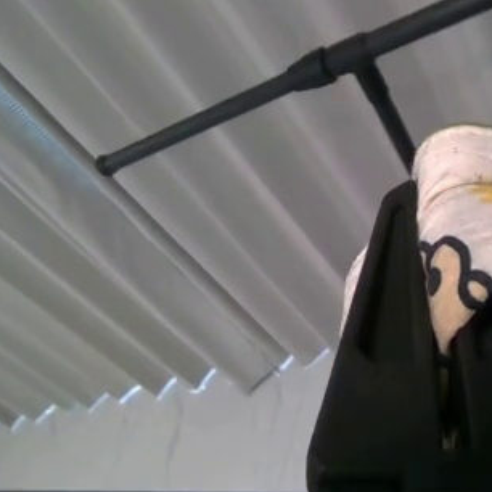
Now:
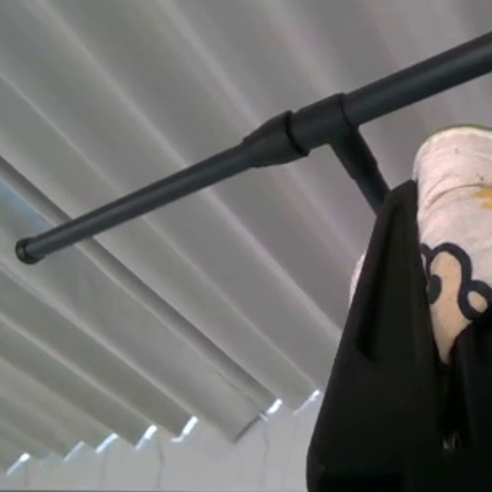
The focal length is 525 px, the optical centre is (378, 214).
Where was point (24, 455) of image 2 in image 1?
[52, 406]
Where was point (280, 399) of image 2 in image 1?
[292, 355]
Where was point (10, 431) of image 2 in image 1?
[40, 381]
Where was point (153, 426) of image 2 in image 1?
[174, 378]
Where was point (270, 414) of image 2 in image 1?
[283, 369]
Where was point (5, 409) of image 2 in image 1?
[37, 358]
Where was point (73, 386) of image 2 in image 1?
[101, 337]
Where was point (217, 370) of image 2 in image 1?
[235, 325]
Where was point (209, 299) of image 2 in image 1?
[231, 255]
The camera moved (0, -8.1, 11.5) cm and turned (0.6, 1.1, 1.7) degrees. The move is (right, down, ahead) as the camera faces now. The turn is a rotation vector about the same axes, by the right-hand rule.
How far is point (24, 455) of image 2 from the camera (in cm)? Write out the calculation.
Match in image 1: (52, 406)
Lens distortion: too large to triangulate
Depth ≈ 207.5 cm
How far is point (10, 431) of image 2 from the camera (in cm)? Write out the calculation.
Match in image 1: (40, 381)
Lens distortion: too large to triangulate
Depth ≈ 194.1 cm
